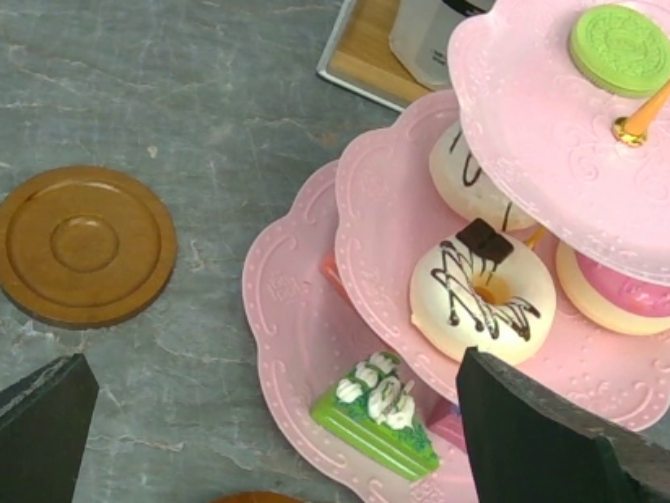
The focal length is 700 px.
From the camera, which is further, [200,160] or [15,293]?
[200,160]

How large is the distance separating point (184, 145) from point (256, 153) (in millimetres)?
50

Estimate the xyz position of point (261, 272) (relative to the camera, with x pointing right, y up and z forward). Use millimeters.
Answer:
(-46, -13, 428)

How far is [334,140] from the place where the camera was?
0.523 meters

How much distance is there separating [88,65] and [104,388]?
243 mm

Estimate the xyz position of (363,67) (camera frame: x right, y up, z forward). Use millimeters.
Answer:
(21, 143, 557)

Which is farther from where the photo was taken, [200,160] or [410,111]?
[200,160]

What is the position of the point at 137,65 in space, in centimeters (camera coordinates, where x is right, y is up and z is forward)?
(-14.5, 13.5, 50.8)

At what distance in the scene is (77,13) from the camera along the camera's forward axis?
0.518m

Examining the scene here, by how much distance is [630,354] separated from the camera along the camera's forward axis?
1.162 ft

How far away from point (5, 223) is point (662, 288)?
35.7 centimetres

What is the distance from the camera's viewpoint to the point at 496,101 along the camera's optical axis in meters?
0.281

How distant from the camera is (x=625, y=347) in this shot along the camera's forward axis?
0.356 m

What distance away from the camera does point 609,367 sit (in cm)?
34.9

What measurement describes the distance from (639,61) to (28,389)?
0.280m

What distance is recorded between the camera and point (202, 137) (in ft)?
1.610

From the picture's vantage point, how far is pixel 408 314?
1.101ft

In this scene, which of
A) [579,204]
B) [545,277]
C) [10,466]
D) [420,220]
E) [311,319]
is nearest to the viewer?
[10,466]

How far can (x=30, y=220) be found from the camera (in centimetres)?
41.1

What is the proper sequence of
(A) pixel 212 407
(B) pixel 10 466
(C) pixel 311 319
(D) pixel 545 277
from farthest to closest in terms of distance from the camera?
(C) pixel 311 319
(A) pixel 212 407
(D) pixel 545 277
(B) pixel 10 466

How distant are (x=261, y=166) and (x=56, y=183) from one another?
138 millimetres

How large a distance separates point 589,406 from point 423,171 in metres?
0.144

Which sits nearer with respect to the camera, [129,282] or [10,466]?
[10,466]
